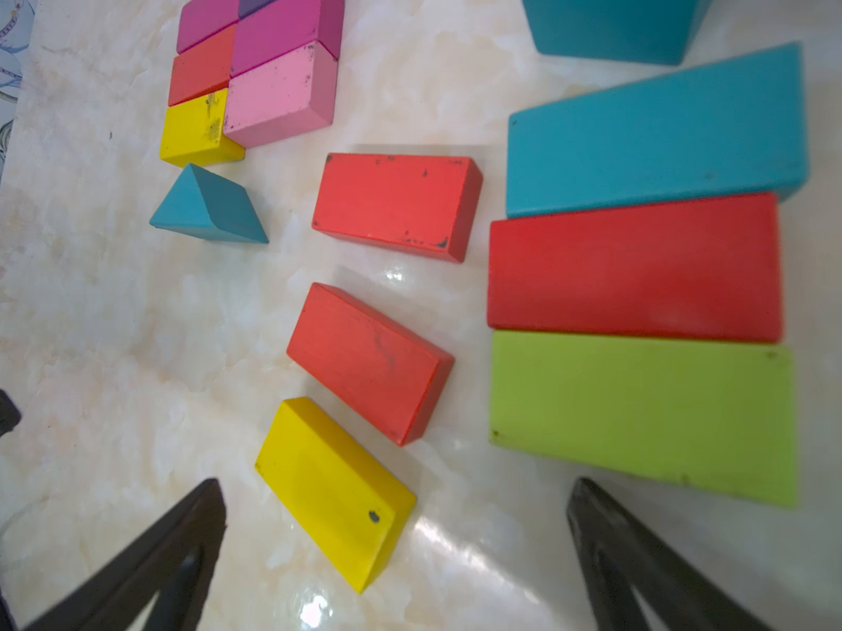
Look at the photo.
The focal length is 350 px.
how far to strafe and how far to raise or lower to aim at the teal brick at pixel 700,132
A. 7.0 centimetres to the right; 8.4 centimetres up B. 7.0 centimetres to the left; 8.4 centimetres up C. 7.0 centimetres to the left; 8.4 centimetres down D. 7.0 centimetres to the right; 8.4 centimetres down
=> A. 7.0 centimetres to the right; 8.4 centimetres up
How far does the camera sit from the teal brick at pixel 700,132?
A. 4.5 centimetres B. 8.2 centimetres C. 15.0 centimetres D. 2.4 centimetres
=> B. 8.2 centimetres
